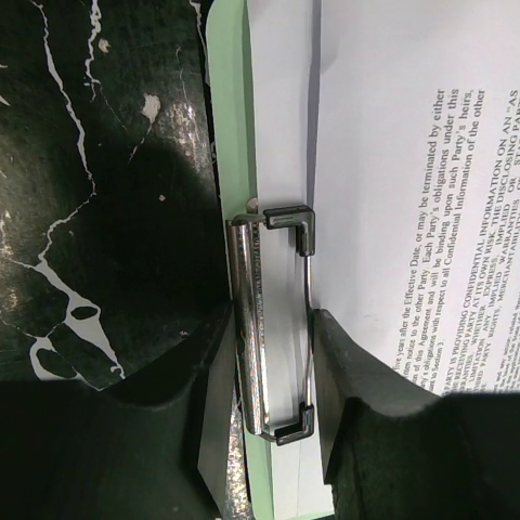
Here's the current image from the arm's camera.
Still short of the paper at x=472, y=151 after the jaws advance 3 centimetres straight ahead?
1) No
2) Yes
2)
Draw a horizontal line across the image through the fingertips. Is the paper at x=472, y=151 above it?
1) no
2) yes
2)
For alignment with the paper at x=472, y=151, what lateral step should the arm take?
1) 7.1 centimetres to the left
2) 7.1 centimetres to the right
2)
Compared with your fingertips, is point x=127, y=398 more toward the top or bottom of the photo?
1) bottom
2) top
1)
